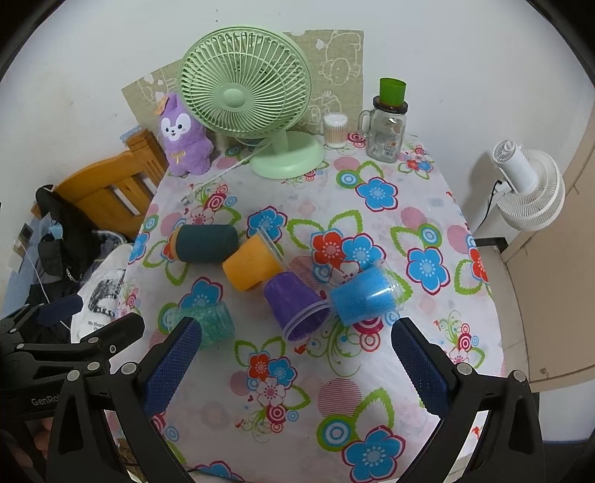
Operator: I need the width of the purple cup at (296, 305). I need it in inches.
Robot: That'd be about 2.3 in.
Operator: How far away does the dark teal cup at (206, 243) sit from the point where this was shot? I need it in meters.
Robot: It's 0.346 m away.
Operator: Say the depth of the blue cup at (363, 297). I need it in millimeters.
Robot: Close to 261 mm.
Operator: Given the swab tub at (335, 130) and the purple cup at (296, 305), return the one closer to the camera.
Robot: The purple cup sits closer.
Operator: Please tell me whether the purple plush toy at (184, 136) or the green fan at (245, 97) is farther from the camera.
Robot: I think the purple plush toy.
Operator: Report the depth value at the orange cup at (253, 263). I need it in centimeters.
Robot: About 30.6 cm.
